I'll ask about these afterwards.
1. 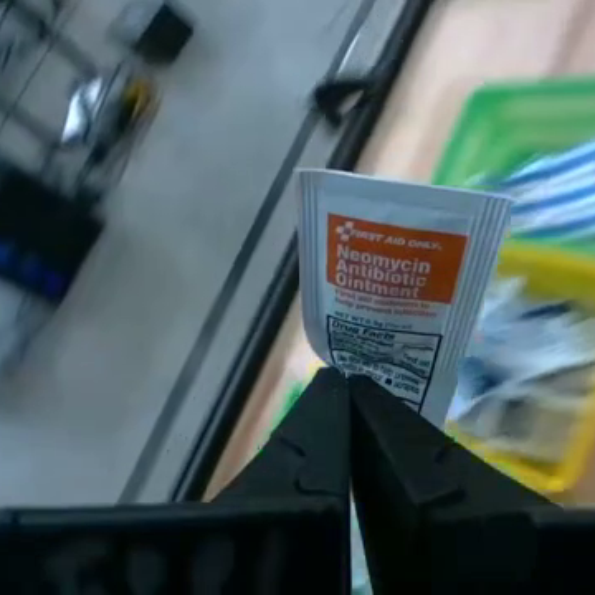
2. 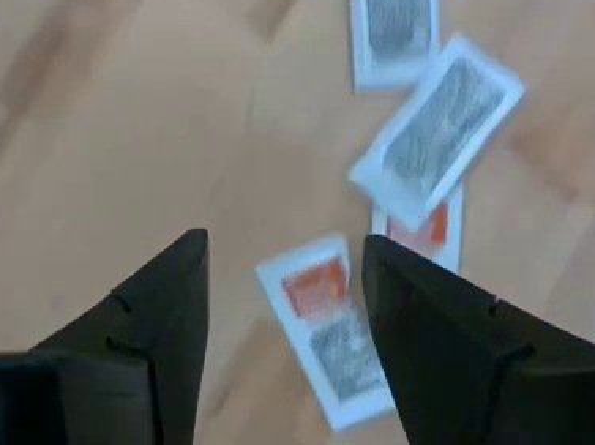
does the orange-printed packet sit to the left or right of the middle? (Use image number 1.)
right

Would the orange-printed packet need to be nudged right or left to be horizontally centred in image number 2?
left

